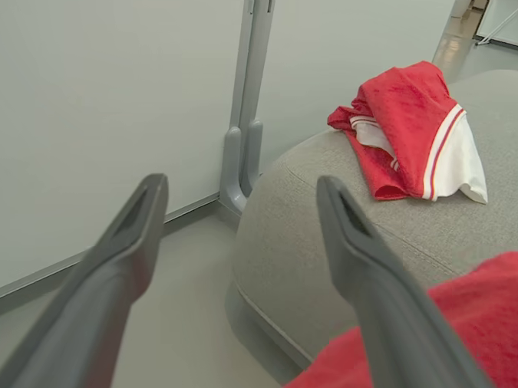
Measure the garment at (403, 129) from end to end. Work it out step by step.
Real size: about 17.1 cm
Opposite edges: (372, 78), (444, 196)
Size in the image = sqrt((444 - 372)^2 + (196 - 78)^2) = 138 px
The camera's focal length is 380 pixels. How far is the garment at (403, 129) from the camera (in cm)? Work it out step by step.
Depth = focal length * real size / size in the image = 380 * 17.1 / 138 = 47.1 cm
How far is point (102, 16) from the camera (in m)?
0.493
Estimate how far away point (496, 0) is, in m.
3.581
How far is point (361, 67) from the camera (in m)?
1.037
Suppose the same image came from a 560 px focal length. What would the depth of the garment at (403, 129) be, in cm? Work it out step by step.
Depth = focal length * real size / size in the image = 560 * 17.1 / 138 = 69.4 cm
